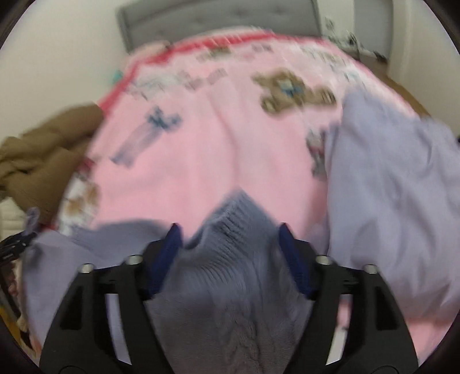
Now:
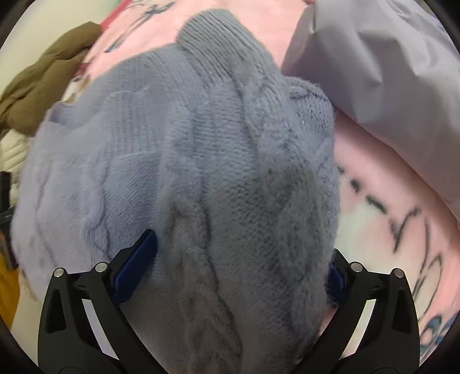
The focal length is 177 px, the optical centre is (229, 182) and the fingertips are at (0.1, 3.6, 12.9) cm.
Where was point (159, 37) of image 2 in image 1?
[172, 179]
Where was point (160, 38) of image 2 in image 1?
[173, 180]
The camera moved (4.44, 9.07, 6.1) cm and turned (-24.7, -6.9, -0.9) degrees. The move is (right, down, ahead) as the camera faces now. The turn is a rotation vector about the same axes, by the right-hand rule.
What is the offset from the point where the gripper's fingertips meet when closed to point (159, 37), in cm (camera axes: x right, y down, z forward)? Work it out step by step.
In image 1: (172, 179)
Lens distortion: too large to triangulate
Estimated depth ≈ 17.7 cm
Right of the camera ≈ -10.0 cm
Down from the camera ≈ -20.9 cm
From the fingertips = (right, down, depth) - fingertips = (-10.0, -20.9, 17.7) - (0.1, 3.6, 12.9) = (-10.1, -24.5, 4.8) cm
Is that point where the fingertips would close? no
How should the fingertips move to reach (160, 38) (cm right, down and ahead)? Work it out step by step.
In image 1: (173, 180)
Lens distortion: too large to triangulate
Estimated depth ≈ 17.6 cm
Right of the camera ≈ -9.9 cm
Down from the camera ≈ -20.7 cm
From the fingertips = (right, down, depth) - fingertips = (-9.9, -20.7, 17.6) - (0.1, 3.6, 12.9) = (-10.0, -24.3, 4.7) cm
Is that point where the fingertips would close? no
